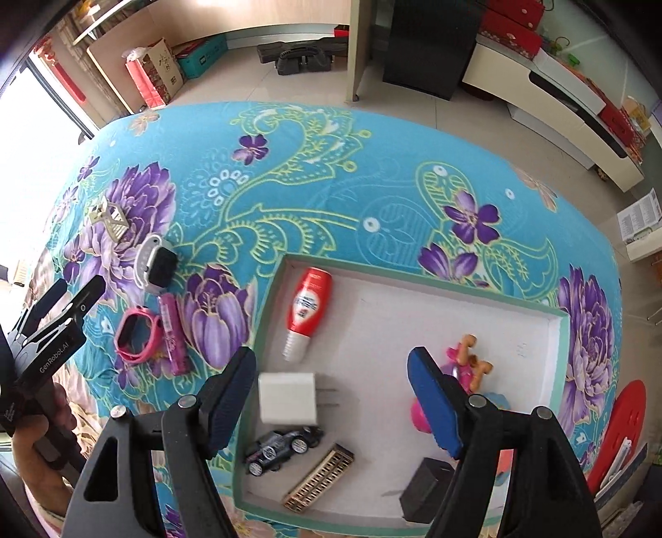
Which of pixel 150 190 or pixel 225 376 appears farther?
pixel 150 190

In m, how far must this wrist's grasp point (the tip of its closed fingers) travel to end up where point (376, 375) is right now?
0.084

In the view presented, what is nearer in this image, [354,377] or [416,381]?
[416,381]

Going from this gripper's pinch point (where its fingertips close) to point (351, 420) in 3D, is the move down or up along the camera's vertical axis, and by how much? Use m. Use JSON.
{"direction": "down", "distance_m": 0.075}

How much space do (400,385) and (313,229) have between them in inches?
6.11

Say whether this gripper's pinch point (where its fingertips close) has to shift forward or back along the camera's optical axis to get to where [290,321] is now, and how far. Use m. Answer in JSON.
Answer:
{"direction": "forward", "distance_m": 0.063}

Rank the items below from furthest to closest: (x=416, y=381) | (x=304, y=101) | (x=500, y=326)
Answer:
(x=304, y=101), (x=500, y=326), (x=416, y=381)

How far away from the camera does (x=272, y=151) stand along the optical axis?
24.0 cm

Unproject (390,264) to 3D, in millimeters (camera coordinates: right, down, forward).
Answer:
(53, -18, 217)

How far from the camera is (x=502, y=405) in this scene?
0.164 m

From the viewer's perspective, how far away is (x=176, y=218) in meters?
0.232

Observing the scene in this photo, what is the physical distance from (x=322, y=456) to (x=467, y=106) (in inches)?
51.86

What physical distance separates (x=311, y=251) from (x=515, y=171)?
0.905ft

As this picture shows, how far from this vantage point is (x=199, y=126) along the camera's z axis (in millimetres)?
259

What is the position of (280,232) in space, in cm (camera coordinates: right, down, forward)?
(-4.5, -4.8, 22.5)

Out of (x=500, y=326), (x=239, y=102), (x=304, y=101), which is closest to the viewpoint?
(x=500, y=326)

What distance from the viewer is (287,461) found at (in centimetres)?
17.9

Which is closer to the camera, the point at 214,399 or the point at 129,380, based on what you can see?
the point at 214,399

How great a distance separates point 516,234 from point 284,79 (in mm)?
1151

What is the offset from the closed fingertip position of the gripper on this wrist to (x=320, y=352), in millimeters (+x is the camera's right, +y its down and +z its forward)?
(-9, 19, 72)

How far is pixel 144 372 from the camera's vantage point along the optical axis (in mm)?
197

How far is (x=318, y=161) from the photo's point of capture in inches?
9.26

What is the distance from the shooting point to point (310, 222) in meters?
0.225

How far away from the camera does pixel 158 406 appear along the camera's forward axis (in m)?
0.190

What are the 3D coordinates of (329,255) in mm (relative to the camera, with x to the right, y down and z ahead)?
(0, -26, 221)

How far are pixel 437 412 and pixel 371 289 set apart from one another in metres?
0.140

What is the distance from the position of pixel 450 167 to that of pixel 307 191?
0.157 m
